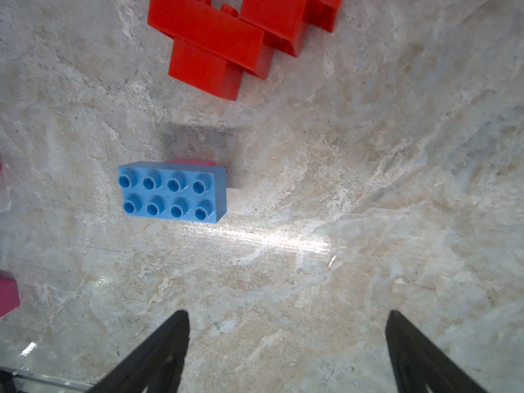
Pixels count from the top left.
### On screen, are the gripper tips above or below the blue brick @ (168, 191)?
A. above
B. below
B. below

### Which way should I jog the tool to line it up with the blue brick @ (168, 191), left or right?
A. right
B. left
B. left

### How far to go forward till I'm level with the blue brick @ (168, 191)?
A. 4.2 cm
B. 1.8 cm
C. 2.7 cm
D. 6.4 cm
D. 6.4 cm

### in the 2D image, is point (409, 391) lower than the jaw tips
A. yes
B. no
A. yes

